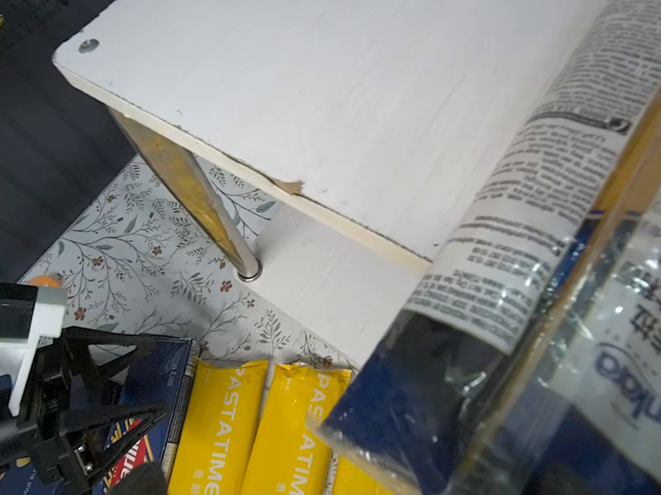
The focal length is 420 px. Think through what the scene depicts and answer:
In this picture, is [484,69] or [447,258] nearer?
[447,258]

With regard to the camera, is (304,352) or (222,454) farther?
(304,352)

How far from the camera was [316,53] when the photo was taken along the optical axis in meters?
0.22

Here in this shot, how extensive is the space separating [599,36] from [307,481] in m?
0.41

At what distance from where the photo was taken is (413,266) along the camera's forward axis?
0.538 feet

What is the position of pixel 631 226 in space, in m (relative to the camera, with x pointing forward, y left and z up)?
(0.116, -0.088, 0.006)

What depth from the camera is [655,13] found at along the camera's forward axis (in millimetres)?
159

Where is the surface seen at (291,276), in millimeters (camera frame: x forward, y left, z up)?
(485, 43, -31)

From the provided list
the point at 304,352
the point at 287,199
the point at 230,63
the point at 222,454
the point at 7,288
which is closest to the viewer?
the point at 287,199

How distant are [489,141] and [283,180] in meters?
0.09

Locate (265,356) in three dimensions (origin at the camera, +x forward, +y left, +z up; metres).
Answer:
(0.515, 0.079, -0.126)

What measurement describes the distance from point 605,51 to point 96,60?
10.29 inches

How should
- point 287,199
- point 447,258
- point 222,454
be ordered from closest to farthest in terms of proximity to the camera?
point 447,258 < point 287,199 < point 222,454

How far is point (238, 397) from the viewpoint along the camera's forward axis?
0.47 meters

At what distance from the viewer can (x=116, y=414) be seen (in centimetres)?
34.5

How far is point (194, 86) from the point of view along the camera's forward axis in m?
0.22

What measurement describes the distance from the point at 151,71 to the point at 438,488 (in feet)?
0.77

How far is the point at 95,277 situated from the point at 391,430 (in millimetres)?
613

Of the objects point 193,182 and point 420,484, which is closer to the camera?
point 420,484

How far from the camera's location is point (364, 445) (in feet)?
0.38

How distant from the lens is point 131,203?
2.191ft

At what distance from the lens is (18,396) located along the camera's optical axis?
340mm
